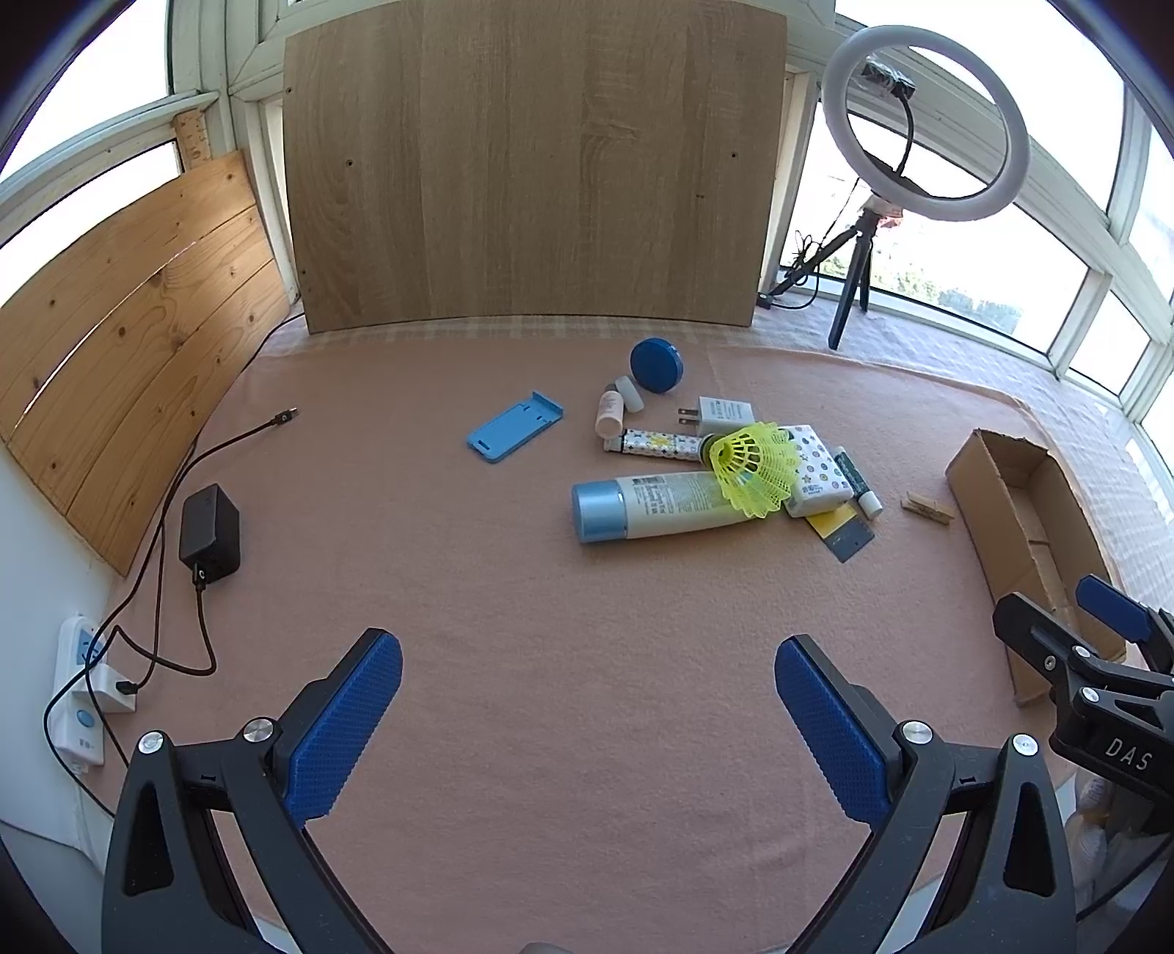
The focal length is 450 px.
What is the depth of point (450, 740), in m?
0.218
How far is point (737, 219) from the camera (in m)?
0.407
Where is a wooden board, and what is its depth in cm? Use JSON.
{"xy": [495, 157], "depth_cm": 35.8}
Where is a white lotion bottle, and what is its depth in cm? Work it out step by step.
Pixel: (625, 508)
Opposite edges: (656, 475), (663, 534)
Size in the image = √((663 − 656)² + (534 − 475)²) = 59 px
Actual size ≈ 4.1 cm
Distance from the camera = focal length × actual size / size in the image = 450 × 4.1 / 59 = 31.3 cm
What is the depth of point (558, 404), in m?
0.373
